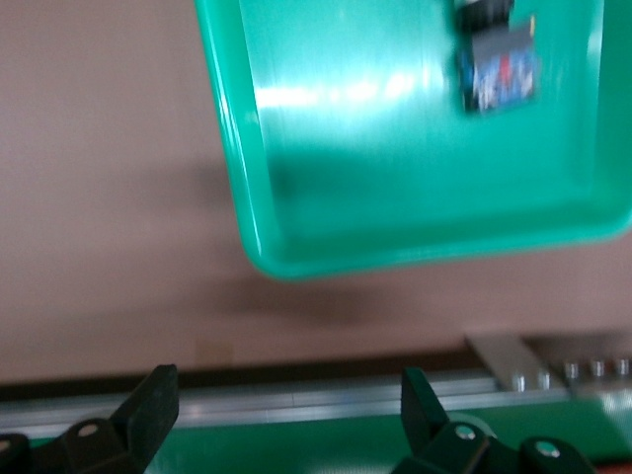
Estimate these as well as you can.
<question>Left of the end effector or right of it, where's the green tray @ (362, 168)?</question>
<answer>For the green tray @ (362, 168), it's right.</answer>
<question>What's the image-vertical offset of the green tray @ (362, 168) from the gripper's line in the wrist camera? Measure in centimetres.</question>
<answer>That's 9.5 centimetres up, gripper frame.</answer>
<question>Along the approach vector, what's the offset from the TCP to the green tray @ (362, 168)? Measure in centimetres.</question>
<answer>Estimated 10.0 centimetres.</answer>
